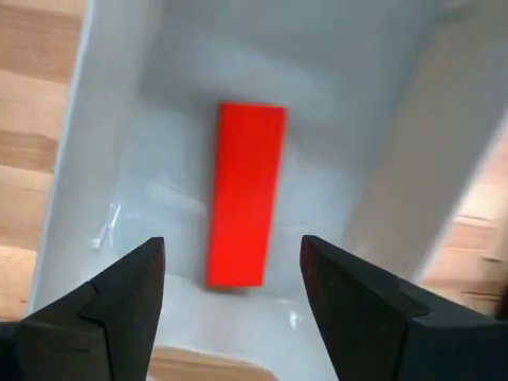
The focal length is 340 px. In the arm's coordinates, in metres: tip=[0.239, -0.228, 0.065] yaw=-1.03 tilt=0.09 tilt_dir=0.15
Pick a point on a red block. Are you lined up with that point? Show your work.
Red block: at (246, 191)
Going straight down, the gripper lands at: (222, 196)
Error right in the image: about 0.011 m
Error up in the image: about 0.003 m
Image right, in the arm's axes = (cos(yaw), sin(yaw)) = (cos(-1.03), sin(-1.03)) = (0.515, -0.857)
Image up, in the arm's axes = (-sin(yaw), cos(yaw)) = (0.857, 0.515)
Move = error right * image right + error up * image up = 0.011 * (0.515, -0.857) + 0.003 * (0.857, 0.515) = (0.008, -0.008) m
Target = tip + move = (0.239, -0.228) + (0.008, -0.008) = (0.247, -0.236) m
Length of the move = sqrt(0.008^2 + (-0.008)^2) = 0.011 m
Lined up (within 0.02 m)? 0.011 < 0.02, so yes
